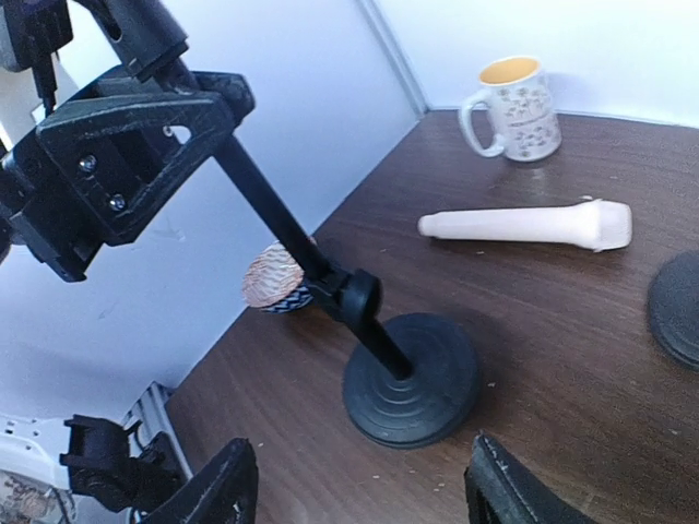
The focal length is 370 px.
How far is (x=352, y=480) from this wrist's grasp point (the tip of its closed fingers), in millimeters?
240

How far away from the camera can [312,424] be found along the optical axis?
34.7cm

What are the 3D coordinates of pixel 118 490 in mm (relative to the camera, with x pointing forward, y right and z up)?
(266, -235, -230)

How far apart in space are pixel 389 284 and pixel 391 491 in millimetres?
231

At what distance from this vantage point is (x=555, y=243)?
0.344 meters

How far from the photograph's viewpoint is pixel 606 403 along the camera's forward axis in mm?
224

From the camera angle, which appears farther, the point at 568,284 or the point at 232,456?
the point at 568,284

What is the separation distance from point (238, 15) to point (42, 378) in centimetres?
63.8

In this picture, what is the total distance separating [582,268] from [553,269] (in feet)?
0.099

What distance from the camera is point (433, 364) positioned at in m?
0.260

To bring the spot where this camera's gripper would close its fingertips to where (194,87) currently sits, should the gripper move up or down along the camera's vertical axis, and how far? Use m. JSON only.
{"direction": "up", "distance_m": 0.116}

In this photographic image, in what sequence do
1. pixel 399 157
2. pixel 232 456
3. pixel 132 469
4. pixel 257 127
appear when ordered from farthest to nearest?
1. pixel 399 157
2. pixel 257 127
3. pixel 132 469
4. pixel 232 456

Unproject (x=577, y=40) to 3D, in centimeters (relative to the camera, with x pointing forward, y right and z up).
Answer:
(38.9, 31.0, 30.5)

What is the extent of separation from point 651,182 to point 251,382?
53.0 cm

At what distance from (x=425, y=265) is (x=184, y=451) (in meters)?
0.386

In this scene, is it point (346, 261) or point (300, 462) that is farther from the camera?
point (346, 261)

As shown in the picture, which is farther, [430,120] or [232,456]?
[430,120]

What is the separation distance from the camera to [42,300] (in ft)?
1.301

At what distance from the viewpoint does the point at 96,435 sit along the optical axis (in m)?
0.287

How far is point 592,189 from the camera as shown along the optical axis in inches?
14.15

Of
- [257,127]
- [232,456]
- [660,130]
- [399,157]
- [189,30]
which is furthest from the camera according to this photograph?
[399,157]

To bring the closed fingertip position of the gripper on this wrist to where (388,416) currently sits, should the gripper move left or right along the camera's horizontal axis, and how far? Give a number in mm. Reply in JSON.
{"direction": "right", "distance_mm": 23}

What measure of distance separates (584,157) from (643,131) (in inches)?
4.11

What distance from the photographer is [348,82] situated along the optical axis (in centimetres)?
61.8

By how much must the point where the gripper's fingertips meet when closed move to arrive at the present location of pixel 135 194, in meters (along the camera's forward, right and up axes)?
(0.042, -0.093, 0.081)

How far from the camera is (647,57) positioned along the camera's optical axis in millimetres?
328

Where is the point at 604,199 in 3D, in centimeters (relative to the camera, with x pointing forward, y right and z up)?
(34.2, 27.6, 6.7)
